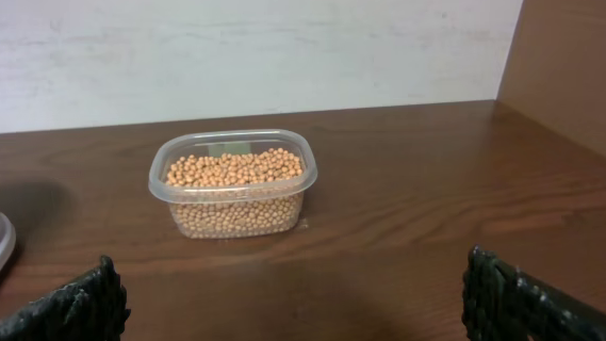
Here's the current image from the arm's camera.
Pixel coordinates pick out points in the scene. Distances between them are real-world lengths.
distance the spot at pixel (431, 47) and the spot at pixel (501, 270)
approx. 61.5 cm
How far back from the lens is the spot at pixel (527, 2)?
approx. 61.8 cm
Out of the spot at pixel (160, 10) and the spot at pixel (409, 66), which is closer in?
the spot at pixel (160, 10)
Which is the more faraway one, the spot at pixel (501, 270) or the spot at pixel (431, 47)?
the spot at pixel (431, 47)
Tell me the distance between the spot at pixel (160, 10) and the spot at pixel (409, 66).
approx. 42.6 cm
